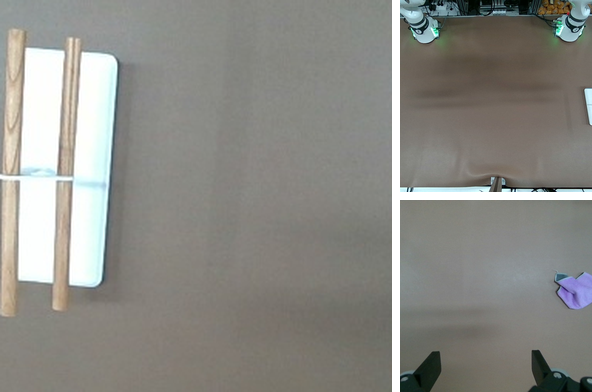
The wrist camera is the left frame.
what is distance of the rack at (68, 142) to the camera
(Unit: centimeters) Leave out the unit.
52.0
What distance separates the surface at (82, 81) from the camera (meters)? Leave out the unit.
0.606
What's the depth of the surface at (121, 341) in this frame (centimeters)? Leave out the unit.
64.0
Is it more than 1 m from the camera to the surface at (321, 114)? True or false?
False.
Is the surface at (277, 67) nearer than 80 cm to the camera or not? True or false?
True.
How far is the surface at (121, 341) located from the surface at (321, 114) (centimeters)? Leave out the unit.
31.9
